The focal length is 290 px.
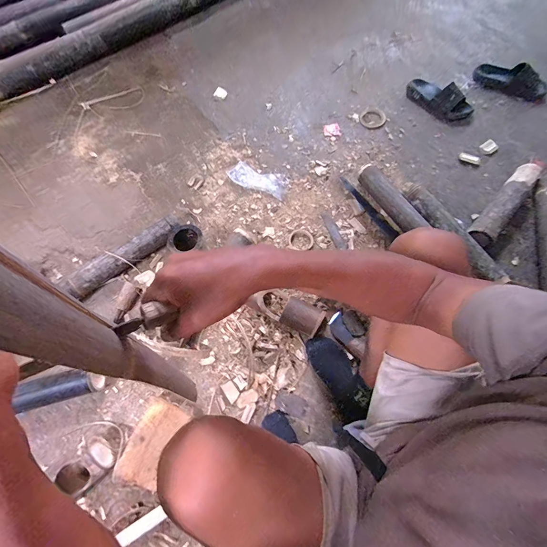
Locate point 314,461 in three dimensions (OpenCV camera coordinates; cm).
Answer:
(5.8, 26.8, 40.9)

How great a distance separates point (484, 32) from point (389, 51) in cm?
36.7

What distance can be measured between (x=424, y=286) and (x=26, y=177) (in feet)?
4.319

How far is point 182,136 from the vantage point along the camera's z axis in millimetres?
1062

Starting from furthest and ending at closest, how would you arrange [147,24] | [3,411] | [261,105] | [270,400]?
[147,24] → [261,105] → [270,400] → [3,411]

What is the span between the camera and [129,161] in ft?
3.379

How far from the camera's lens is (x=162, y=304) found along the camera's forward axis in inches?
10.70

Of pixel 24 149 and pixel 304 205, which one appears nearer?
pixel 304 205

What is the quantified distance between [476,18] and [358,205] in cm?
93.9

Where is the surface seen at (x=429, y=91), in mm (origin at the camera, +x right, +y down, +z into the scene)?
(553, -644, 1020)

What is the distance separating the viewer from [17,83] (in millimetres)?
1145

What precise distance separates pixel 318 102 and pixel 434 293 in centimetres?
103.4

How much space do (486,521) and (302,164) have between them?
0.980 meters

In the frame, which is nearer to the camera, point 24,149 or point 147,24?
point 24,149

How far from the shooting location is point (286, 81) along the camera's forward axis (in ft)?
3.818

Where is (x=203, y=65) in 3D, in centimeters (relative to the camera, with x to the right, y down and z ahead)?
(-29.3, -87.1, 120.7)

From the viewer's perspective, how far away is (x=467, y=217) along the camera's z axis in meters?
0.915

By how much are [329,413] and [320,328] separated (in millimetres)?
208

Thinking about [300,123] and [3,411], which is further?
[300,123]

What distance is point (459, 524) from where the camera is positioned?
0.196m

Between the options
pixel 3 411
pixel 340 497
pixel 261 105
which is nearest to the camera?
pixel 3 411

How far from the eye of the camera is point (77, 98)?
1162 millimetres

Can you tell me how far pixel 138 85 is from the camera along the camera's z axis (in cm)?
119.2
